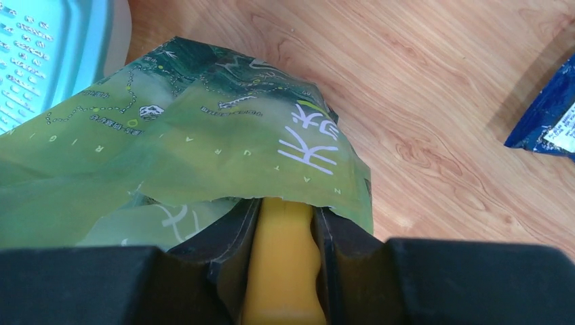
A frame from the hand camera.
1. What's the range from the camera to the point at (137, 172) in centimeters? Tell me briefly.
About 12.1 cm from the camera.
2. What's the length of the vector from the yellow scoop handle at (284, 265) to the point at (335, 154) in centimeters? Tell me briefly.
7.2 cm
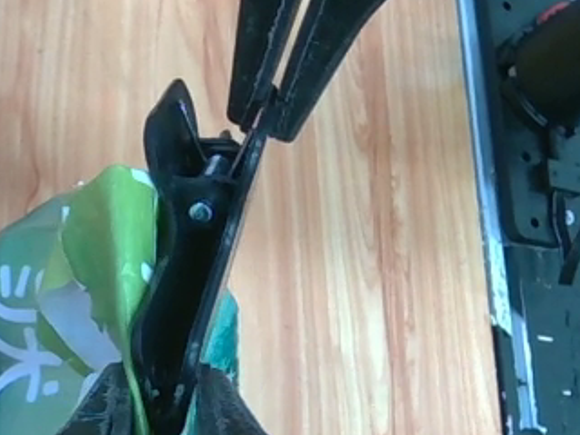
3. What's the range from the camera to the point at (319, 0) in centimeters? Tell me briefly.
About 13.3 cm from the camera.
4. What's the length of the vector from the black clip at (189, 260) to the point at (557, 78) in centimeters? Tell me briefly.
37.4 cm
